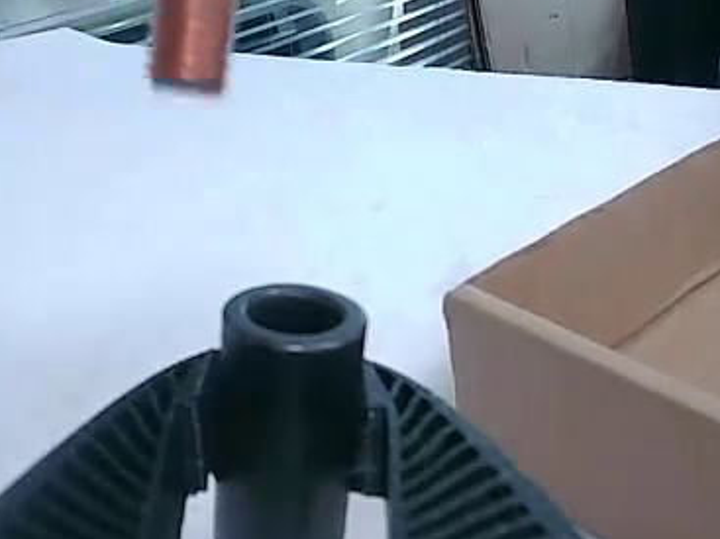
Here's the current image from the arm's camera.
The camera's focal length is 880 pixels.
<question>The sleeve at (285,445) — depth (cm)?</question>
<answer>11.0 centimetres or so.</answer>
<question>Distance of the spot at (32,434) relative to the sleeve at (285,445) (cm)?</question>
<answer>They're about 13.8 centimetres apart.</answer>
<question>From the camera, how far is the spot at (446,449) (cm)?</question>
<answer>Its depth is about 10.6 centimetres.</answer>
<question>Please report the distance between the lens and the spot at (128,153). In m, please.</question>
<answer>It's 0.414 metres away.</answer>
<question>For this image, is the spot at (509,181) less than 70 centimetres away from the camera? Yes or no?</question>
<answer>Yes</answer>
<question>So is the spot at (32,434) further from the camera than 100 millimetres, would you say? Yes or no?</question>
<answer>Yes</answer>
